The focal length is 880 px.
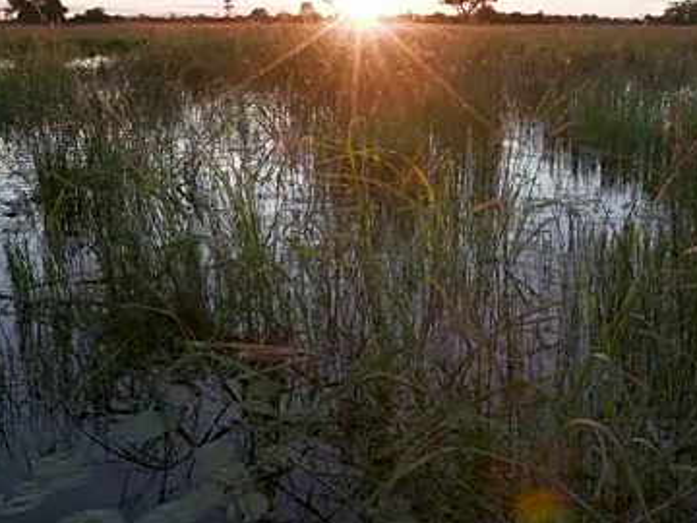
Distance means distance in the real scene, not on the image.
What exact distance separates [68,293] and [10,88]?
729 centimetres

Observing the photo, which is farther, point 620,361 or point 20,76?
point 20,76

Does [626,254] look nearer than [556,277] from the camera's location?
Yes

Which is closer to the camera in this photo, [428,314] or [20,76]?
[428,314]

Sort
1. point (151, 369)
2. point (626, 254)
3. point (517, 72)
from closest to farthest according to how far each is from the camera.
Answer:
1. point (626, 254)
2. point (151, 369)
3. point (517, 72)

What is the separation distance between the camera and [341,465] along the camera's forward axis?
3.03 metres

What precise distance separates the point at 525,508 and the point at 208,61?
47.3 feet

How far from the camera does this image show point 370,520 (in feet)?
9.01

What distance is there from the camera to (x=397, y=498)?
2762mm

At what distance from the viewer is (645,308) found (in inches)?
123

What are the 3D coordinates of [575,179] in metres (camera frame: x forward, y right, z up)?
(7.70, 2.04, 0.74)

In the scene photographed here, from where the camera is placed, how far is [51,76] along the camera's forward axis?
1087 cm

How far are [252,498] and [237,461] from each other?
276mm

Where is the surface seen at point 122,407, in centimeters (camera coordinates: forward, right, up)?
(366, -90, -58)

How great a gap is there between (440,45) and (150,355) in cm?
1397

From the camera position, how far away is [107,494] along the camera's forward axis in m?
3.08

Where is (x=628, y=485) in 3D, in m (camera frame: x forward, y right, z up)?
(2.32, 0.75, -0.60)

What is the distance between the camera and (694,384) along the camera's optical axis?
9.62ft

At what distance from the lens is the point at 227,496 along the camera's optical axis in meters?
2.91

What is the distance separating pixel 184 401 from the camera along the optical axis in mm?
3647

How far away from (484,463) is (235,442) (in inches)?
40.6

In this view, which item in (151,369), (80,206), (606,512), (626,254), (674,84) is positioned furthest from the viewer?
(674,84)

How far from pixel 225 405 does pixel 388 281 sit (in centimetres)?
80
